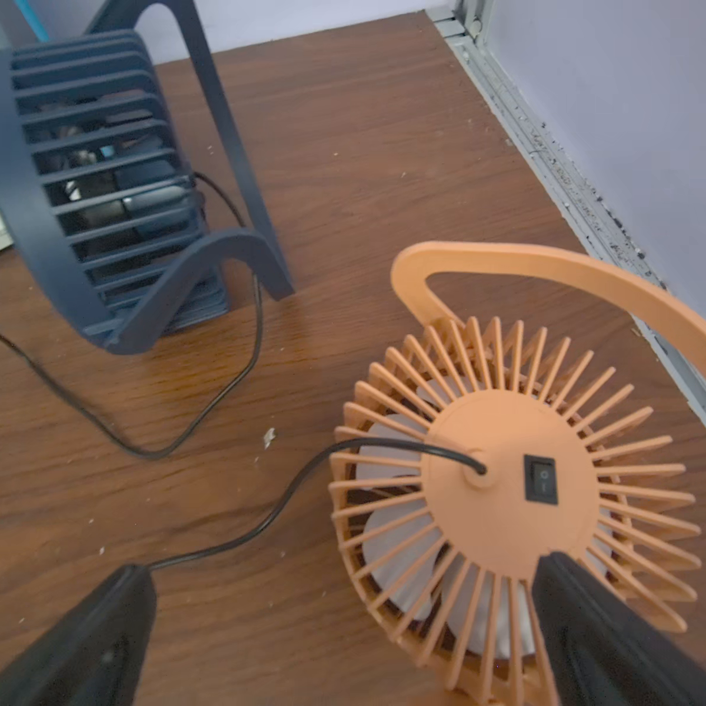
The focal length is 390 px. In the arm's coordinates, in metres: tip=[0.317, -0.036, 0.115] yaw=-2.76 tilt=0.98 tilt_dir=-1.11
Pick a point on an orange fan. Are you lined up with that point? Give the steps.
Orange fan: pixel (510, 488)
Where the gripper would land, going straight down: (347, 584)
Offset right in the image: about 0.057 m
Offset up in the image: about 0.028 m
Image right, in the arm's axes = (cos(yaw), sin(yaw)) = (cos(-2.76), sin(-2.76)) = (-0.928, -0.372)
Image up, in the arm's axes = (-sin(yaw), cos(yaw)) = (0.372, -0.928)
Move = offset right * image right + offset up * image up = 0.057 * (-0.928, -0.372) + 0.028 * (0.372, -0.928) = (-0.042, -0.047) m
Target = tip + move = (0.317, -0.036) + (-0.042, -0.047) = (0.275, -0.083) m
Distance to move = sqrt((-0.042)^2 + (-0.047)^2) = 0.063 m
Lined up (within 0.02 m)? 0.063 >= 0.02, so no
